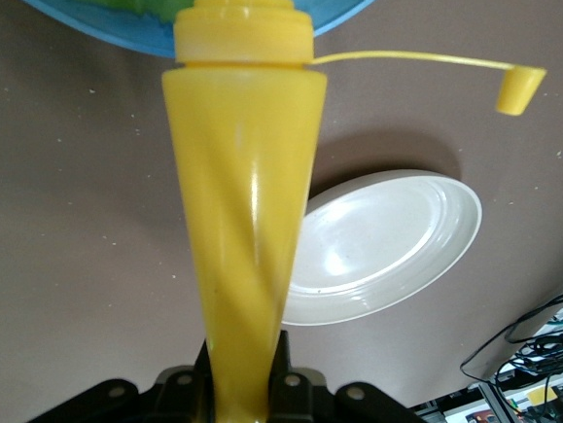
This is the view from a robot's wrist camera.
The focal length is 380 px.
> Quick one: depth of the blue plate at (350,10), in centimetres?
Approximately 15.5 cm.
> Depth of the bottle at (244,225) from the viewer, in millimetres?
That's 98 mm.
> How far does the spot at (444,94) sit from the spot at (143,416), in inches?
roughly 9.2 in
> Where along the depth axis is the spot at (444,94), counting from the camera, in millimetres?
The spot at (444,94) sits about 236 mm away.
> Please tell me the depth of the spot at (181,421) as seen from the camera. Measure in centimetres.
9.1 cm from the camera.
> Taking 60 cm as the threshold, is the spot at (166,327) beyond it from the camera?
no
